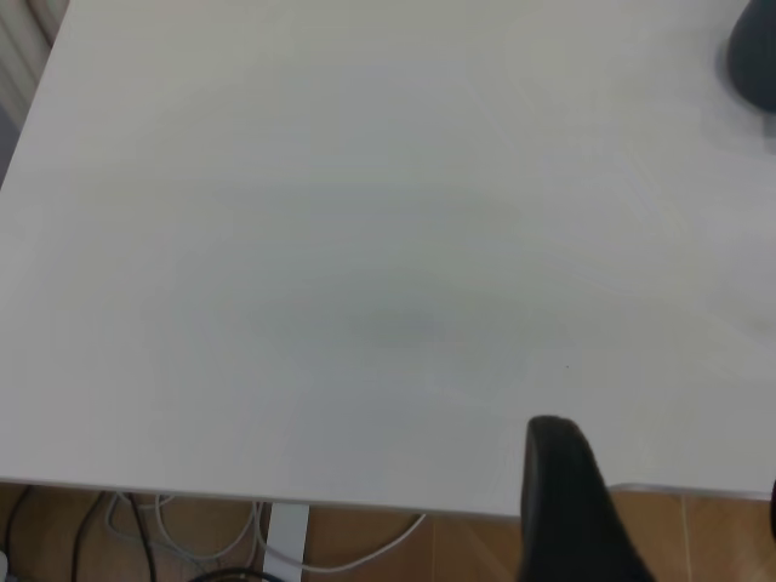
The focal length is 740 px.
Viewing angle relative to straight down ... 26°
